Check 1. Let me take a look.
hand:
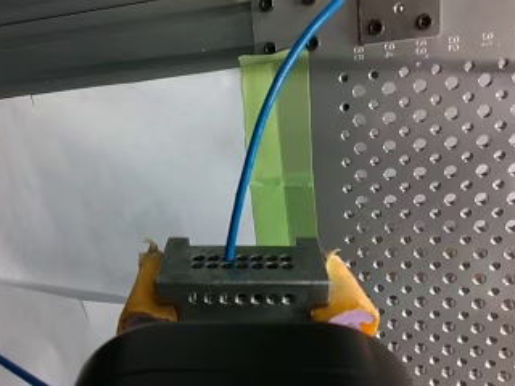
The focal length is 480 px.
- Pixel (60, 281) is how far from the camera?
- 465 mm
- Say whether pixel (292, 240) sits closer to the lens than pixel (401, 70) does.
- no
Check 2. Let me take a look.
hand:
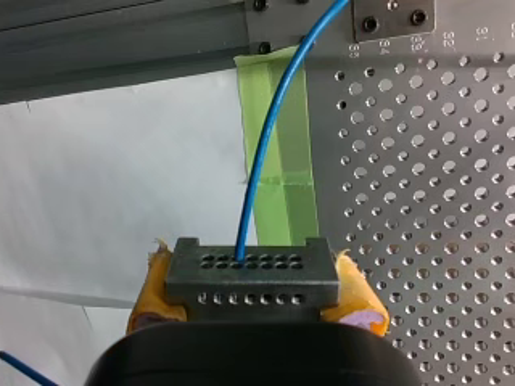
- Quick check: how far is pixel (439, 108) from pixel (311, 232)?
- 128 mm
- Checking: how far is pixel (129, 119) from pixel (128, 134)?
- 12 mm
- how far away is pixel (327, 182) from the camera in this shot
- 366 mm
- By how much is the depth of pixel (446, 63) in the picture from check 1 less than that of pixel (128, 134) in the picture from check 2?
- 66 mm
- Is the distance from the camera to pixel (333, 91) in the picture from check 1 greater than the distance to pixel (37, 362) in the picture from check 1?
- no
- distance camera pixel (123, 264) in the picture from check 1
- 439 mm
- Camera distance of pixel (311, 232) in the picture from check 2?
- 380 mm
